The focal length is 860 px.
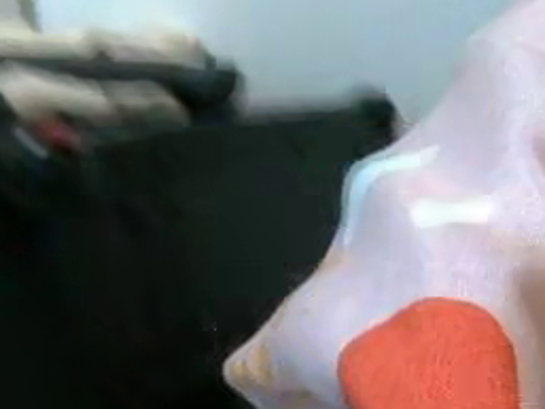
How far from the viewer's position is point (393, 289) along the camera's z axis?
0.092 meters

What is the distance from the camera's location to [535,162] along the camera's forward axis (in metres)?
0.107

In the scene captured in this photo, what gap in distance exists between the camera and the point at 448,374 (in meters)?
0.074

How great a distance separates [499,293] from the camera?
0.271 ft

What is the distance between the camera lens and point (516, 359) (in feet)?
0.243

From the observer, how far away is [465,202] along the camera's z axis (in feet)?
0.343

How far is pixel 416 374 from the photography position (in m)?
0.076

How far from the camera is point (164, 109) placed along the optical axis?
0.674 meters
